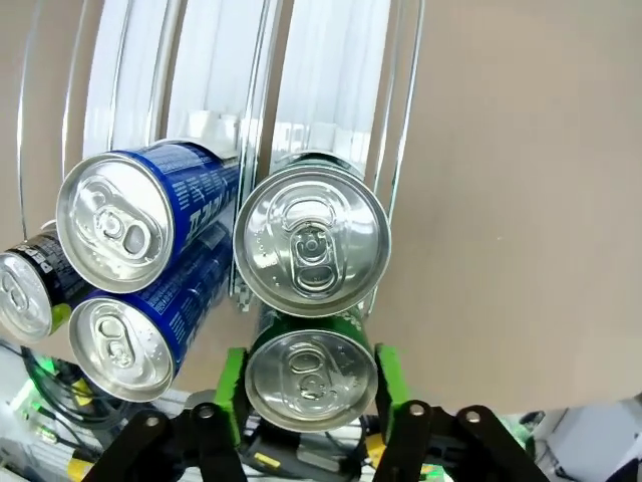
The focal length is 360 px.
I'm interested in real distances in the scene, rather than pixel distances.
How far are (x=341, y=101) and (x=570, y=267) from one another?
0.245 metres

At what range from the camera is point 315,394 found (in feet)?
0.402

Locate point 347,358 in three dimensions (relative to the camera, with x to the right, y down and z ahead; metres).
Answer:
(0.009, 0.037, 0.121)

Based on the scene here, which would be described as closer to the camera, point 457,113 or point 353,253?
point 353,253

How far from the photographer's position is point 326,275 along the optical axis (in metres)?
0.122

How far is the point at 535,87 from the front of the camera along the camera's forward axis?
0.759 feet

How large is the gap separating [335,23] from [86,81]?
19.2 centimetres

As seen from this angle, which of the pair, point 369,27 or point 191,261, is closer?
point 191,261

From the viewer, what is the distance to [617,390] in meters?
0.334

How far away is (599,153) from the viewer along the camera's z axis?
246 mm

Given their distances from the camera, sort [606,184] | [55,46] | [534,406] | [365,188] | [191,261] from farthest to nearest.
[534,406]
[606,184]
[55,46]
[191,261]
[365,188]

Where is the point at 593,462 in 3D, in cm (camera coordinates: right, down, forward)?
(128.7, 100.6, 116.4)

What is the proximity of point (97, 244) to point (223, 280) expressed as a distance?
0.119m

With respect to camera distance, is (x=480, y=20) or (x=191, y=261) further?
(x=480, y=20)

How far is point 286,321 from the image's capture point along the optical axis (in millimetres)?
127

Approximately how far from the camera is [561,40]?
0.714ft

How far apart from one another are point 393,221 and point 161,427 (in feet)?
0.691

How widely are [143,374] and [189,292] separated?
44 mm

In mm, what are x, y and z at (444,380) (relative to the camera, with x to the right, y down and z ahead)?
(113, 119, 308)

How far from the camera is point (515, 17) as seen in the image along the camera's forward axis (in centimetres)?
21.4

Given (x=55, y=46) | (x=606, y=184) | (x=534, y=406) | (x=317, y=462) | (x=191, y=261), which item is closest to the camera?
(x=191, y=261)

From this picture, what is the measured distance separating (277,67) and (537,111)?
0.199m

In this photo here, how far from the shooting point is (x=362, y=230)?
0.119 m
